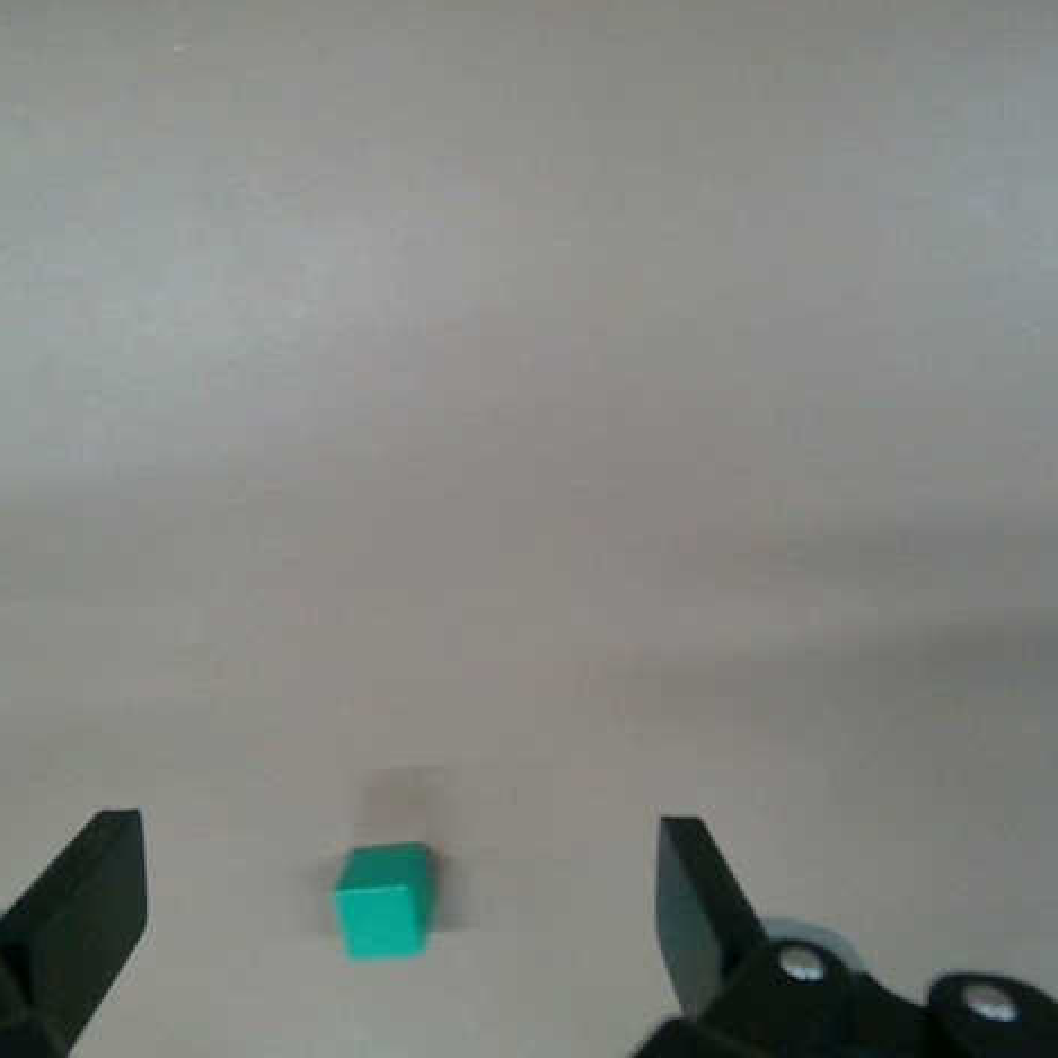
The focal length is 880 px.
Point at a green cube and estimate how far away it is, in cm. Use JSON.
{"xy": [384, 887], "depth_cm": 52.9}
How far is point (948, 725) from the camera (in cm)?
52.5
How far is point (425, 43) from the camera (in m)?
0.485
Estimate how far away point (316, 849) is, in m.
0.583
